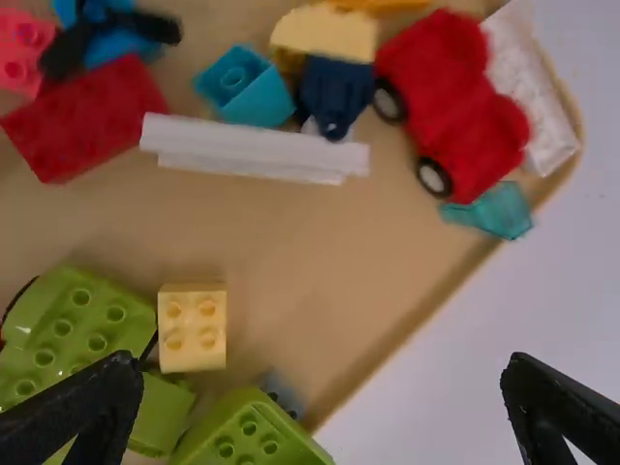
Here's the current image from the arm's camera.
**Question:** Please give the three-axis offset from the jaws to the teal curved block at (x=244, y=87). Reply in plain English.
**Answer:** I'd say 3.5 centimetres to the left, 5.7 centimetres up and 11.9 centimetres forward.

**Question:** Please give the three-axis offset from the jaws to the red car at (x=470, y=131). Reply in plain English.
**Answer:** I'd say 8.1 centimetres to the right, 3.4 centimetres up and 13.6 centimetres forward.

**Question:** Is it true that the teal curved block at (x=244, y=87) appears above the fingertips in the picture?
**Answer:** Yes.

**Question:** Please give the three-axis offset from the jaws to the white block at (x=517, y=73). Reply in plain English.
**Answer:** I'd say 11.4 centimetres to the right, 6.2 centimetres up and 16.5 centimetres forward.

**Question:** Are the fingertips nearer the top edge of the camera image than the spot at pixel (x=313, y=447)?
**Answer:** Yes.

